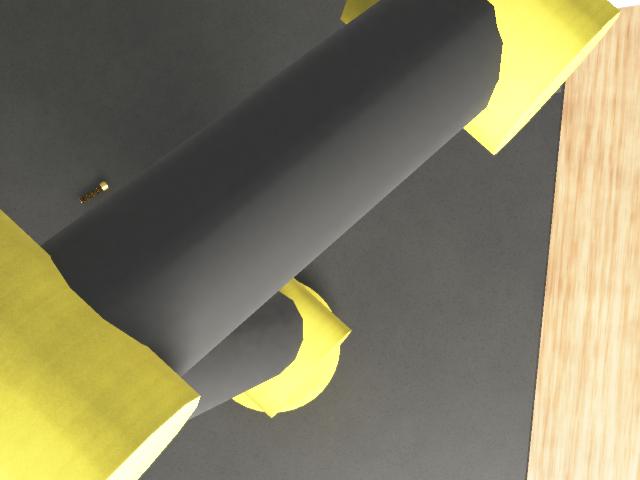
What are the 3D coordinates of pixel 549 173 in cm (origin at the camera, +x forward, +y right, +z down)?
(129.2, 20.8, -6.0)

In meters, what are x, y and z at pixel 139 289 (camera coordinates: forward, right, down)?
(0.484, -0.061, 0.017)

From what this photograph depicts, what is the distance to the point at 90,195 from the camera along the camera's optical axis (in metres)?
1.285

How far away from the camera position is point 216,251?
1.667ft

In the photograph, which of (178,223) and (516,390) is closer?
(178,223)

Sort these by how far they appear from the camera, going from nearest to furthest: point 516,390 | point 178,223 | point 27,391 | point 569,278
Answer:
point 27,391
point 178,223
point 516,390
point 569,278

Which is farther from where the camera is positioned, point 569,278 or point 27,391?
point 569,278

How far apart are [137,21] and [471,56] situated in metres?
0.744

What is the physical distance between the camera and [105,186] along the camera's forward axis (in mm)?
1283

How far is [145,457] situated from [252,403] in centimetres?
75.0

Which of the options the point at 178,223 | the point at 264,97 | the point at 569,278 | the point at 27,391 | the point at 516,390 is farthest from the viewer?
the point at 569,278

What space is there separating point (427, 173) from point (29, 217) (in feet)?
1.191

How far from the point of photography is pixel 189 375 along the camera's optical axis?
62.3cm

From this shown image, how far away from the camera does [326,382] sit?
1.235 m

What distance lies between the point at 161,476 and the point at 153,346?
0.795 meters

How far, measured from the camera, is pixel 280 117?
0.552m

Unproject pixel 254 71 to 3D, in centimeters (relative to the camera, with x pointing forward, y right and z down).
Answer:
(130.6, -6.0, -15.5)

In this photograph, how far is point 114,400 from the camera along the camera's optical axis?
445mm

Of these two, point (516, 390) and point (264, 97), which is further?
point (516, 390)

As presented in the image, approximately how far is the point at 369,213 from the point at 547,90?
64.2cm

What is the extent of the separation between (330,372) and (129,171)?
0.261m

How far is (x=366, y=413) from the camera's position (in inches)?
49.72

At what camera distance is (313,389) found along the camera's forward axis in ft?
4.039
